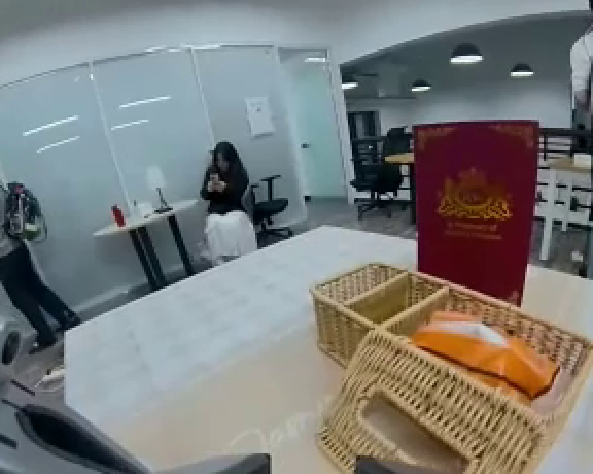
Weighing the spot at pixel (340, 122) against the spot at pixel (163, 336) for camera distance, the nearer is the spot at pixel (163, 336).
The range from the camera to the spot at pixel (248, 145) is 366.9 cm.
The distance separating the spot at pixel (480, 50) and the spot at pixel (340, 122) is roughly 239.0 cm.
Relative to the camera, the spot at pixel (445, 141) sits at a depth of 40.5 cm.
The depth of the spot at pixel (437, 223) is 43.2 cm.
